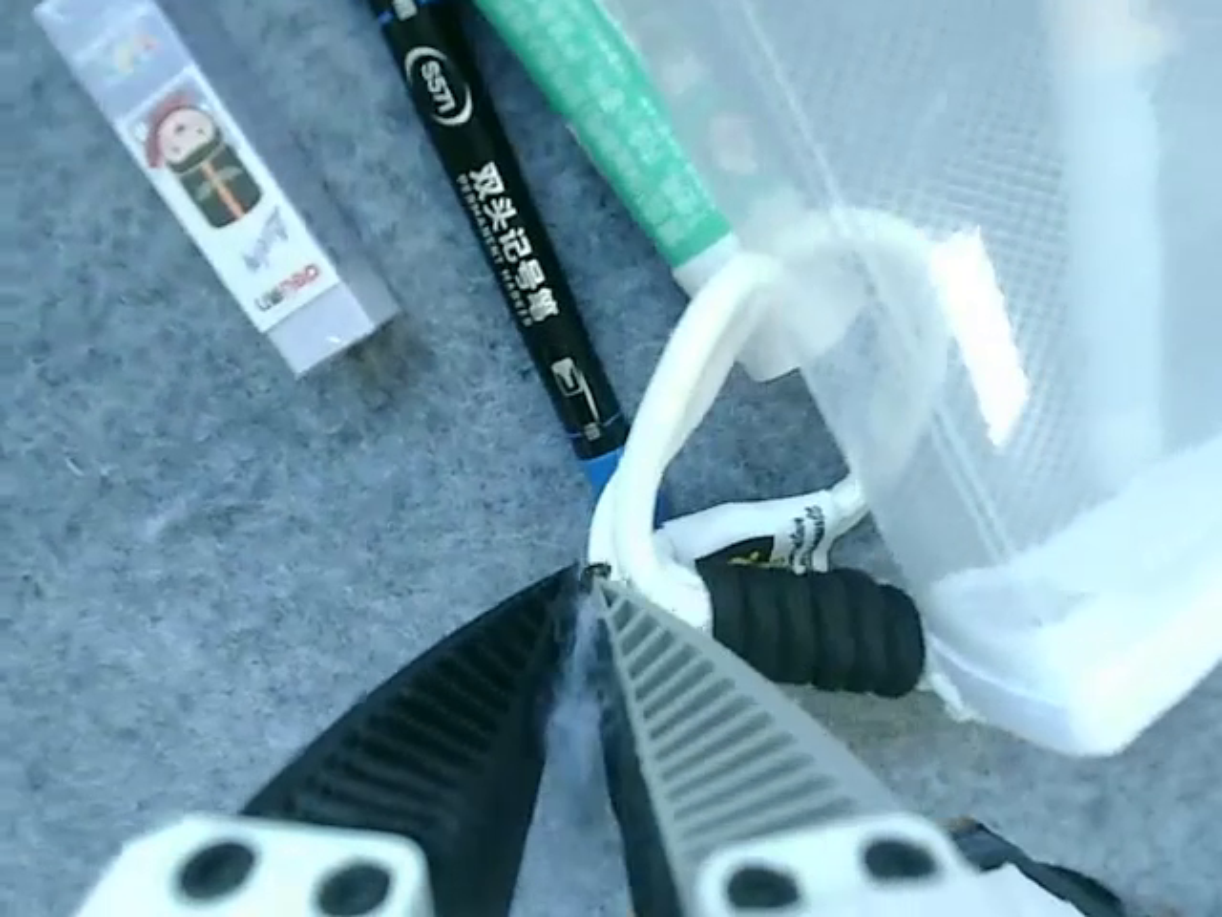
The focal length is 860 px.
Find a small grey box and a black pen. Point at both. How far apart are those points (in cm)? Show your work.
Small grey box: at (212, 172), depth ≈ 12.6 cm
Black pen: at (501, 213), depth ≈ 13.1 cm
Difference across the image ≈ 4.1 cm
Depth difference = 13.1 − 12.6 = 0.5 cm
Distance = √(difference across the image² + depth difference²) = √(4.1² + 0.5²) = 4.1 cm
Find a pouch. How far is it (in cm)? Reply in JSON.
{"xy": [1032, 365], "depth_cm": 13.9}
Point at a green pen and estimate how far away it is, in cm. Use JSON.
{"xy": [611, 115], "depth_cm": 11.9}
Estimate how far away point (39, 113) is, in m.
0.137
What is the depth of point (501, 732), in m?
0.099
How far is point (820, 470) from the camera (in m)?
0.149
